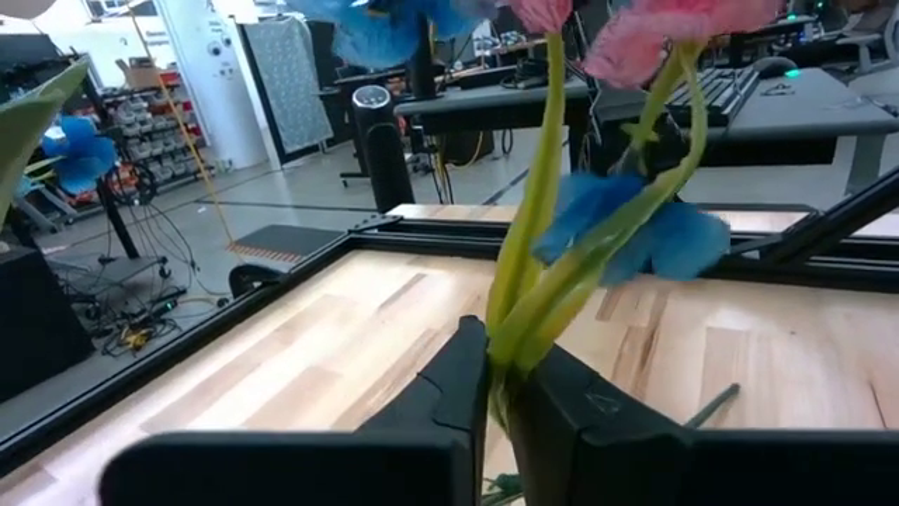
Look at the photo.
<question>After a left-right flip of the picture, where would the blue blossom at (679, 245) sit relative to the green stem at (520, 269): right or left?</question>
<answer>left</answer>
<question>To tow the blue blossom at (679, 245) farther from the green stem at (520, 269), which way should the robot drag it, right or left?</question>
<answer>right</answer>
